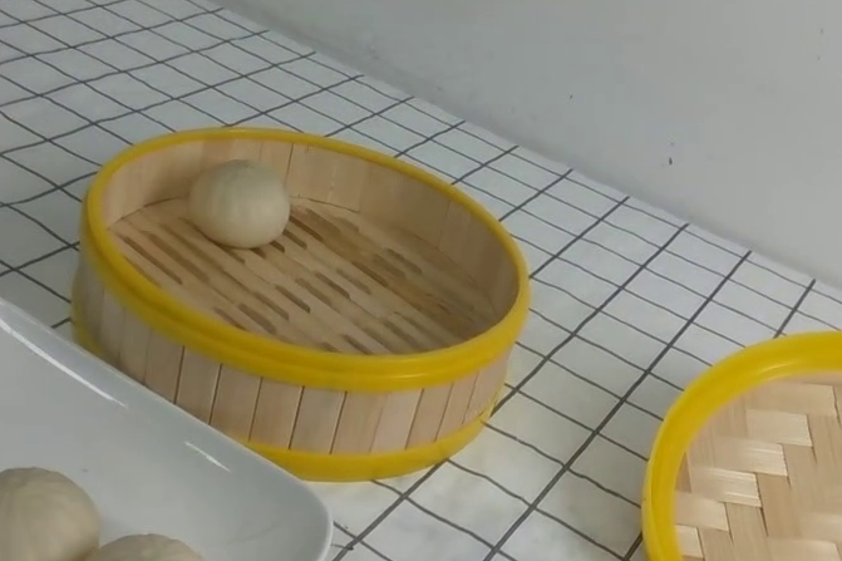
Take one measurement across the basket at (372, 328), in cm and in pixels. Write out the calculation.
True size ≈ 22.1 cm
Edge pixels: (94, 180), (496, 396)
Size in pixels = √((496 - 94)² + (396 - 180)²) = 456 px
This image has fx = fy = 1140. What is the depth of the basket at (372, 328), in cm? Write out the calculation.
Distance = focal length × true size / size in pixels = 1140 × 22.1 / 456 = 55.2 cm
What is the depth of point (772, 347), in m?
0.533
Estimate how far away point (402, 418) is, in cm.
49.8
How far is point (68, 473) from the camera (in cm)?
47.0
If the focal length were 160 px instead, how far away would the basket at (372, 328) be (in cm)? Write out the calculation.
Distance = focal length × true size / size in pixels = 160 × 22.1 / 456 = 7.8 cm
